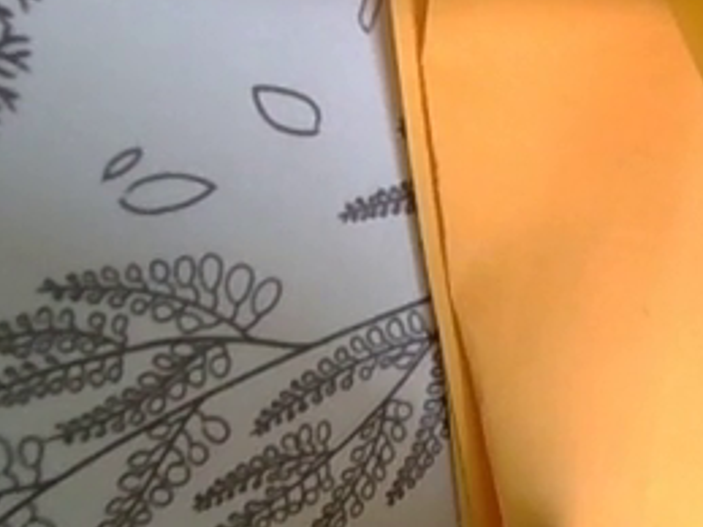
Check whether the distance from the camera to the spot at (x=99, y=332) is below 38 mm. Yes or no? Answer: no
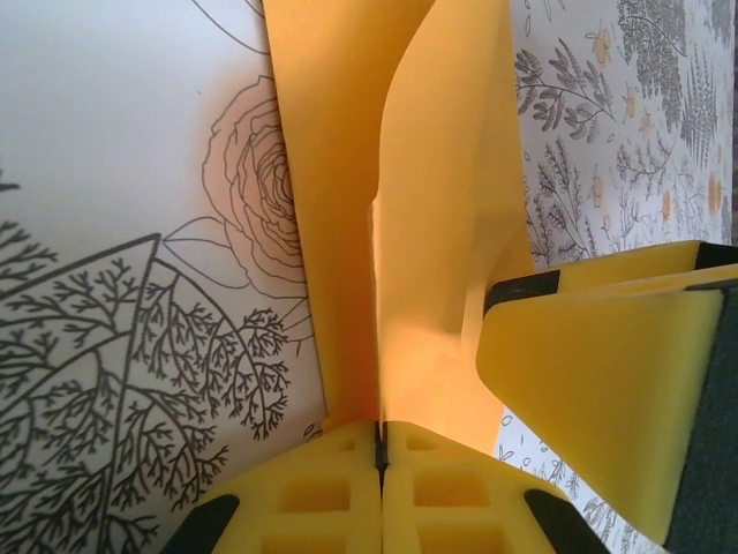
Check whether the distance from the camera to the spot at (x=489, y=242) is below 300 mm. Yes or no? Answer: yes
